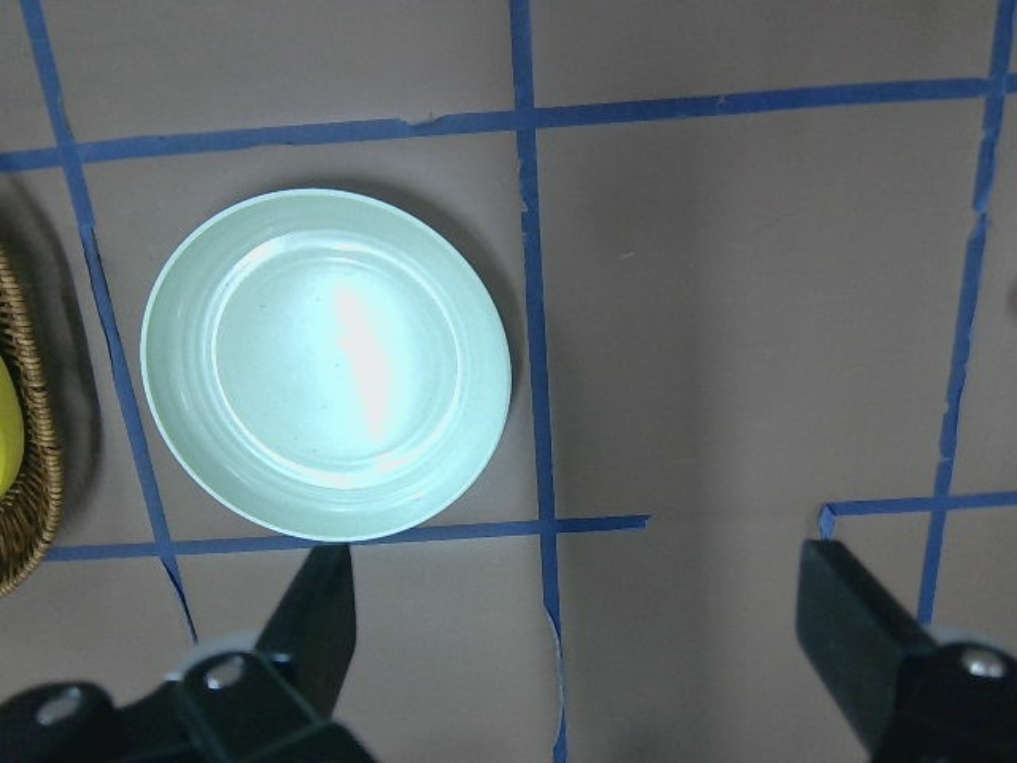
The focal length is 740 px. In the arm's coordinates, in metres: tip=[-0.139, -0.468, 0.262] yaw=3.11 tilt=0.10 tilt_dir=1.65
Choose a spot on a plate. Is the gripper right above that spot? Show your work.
Plate: at (326, 369)
Going straight down, the gripper lands at: (546, 305)
Error right in the image ~ -0.123 m
Error up in the image ~ -0.032 m
Image right, in the arm's axes = (cos(yaw), sin(yaw)) = (cos(3.11), sin(3.11)) = (-1.000, 0.032)
Image up, in the arm's axes = (-sin(yaw), cos(yaw)) = (-0.032, -1.000)
Move = error right * image right + error up * image up = -0.123 * (-1.000, 0.032) + (-0.032) * (-0.032, -1.000) = (0.124, 0.028) m
Target = tip + move = (-0.139, -0.468) + (0.124, 0.028) = (-0.015, -0.440) m
Distance to move = sqrt(0.124**2 + 0.028**2) = 0.127 m
Lined up (within 0.02 m)? 0.127 >= 0.02, so no
